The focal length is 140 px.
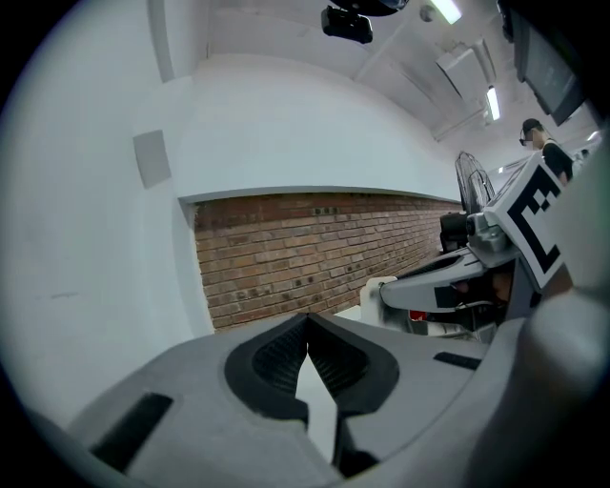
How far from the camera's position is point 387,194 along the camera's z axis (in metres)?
1.220

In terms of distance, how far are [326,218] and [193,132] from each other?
0.957 m

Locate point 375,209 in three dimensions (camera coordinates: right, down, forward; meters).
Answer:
(0.577, -0.284, 1.126)

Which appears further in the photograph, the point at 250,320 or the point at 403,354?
the point at 250,320

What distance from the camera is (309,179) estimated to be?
760 mm

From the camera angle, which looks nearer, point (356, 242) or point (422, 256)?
point (356, 242)

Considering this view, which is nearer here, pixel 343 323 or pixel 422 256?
pixel 343 323

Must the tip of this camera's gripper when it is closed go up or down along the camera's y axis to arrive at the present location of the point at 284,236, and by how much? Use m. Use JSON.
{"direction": "up", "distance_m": 0.089}

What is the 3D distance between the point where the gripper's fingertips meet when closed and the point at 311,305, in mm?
784

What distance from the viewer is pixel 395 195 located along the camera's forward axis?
4.155 ft

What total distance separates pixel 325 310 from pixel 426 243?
4.739ft

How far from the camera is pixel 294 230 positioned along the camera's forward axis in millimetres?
855

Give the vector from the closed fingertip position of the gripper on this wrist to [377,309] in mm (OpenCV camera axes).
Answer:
(72, 21, 33)

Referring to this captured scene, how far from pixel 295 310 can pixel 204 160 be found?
937mm

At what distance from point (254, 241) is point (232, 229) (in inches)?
5.62

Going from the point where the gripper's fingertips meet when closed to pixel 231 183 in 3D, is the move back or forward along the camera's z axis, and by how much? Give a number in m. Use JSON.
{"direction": "forward", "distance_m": 0.498}

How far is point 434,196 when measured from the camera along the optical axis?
56.36 inches

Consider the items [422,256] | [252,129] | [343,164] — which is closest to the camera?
[252,129]

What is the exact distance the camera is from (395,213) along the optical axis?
1.226 metres

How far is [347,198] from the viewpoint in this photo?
103.2 centimetres

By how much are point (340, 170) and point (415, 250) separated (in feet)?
3.705

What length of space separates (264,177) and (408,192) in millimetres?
1262

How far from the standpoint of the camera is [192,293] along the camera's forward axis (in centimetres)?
52.8

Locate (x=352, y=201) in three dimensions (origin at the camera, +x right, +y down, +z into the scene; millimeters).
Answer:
(348, -315, 1044)

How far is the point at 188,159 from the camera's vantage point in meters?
0.531

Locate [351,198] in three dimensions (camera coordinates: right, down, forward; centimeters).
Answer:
(34.1, -33.8, 104.4)

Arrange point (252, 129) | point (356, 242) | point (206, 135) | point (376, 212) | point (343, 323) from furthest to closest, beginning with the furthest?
1. point (376, 212)
2. point (356, 242)
3. point (252, 129)
4. point (206, 135)
5. point (343, 323)
